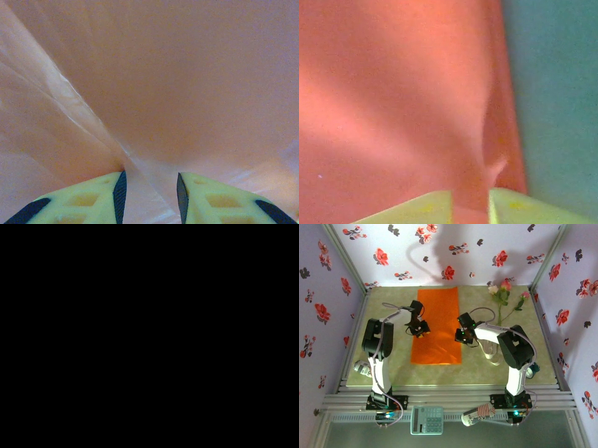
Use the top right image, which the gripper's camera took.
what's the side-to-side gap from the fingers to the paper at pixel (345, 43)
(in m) Left by 0.040 m
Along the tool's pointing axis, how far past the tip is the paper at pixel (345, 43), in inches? About 1.2 in
